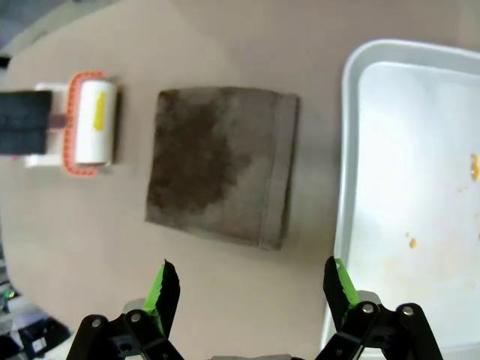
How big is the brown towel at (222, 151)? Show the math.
Real size ≈ 15.7 cm
Edge pixels: (213, 233), (229, 88)
Apparent size = sqrt((229 - 213)^2 + (233 - 88)^2) = 146 px
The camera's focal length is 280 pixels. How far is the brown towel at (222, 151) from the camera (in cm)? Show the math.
Depth = focal length * real size / apparent size = 280 * 15.7 / 146 = 30.1 cm
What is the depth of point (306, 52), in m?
0.264
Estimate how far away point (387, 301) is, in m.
0.247
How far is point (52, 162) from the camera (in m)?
0.301
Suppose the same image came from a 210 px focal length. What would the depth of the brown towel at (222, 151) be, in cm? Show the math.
Depth = focal length * real size / apparent size = 210 * 15.7 / 146 = 22.6 cm
